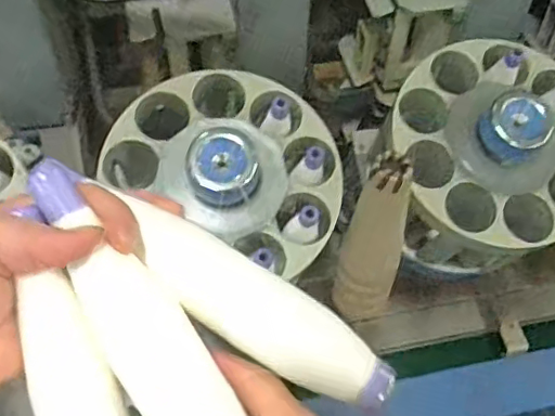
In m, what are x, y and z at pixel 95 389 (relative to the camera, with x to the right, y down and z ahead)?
(-0.082, 0.082, 0.283)

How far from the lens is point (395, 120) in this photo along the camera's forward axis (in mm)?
685

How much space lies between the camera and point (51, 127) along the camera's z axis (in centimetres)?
83.5

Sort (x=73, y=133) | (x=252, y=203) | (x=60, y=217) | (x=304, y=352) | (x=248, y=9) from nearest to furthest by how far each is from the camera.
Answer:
(x=60, y=217) < (x=304, y=352) < (x=252, y=203) < (x=248, y=9) < (x=73, y=133)

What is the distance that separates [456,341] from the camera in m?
1.153

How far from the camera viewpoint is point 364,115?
98.7 centimetres

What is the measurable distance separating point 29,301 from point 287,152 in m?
0.428

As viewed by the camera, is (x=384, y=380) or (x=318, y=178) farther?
(x=318, y=178)

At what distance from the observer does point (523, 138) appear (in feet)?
2.140

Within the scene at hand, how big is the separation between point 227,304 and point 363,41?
0.681 m

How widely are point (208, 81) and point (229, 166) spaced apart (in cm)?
13.0

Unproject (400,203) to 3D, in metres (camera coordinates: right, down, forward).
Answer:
(0.122, -0.005, 0.620)

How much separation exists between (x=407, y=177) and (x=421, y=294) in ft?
2.041

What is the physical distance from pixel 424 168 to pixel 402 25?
266mm

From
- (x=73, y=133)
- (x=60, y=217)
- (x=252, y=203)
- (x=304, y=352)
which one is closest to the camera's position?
(x=60, y=217)

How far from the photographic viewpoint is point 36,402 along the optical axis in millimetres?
279

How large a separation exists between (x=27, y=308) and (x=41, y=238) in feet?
0.122

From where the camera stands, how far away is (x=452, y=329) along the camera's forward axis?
116.1 centimetres

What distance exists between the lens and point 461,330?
3.777 feet

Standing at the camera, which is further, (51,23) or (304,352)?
(51,23)

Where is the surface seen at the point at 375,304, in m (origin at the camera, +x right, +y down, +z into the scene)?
(0.119, 0.118, 0.757)

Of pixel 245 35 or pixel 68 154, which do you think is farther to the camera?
pixel 68 154

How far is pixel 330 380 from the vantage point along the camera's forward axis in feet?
0.970
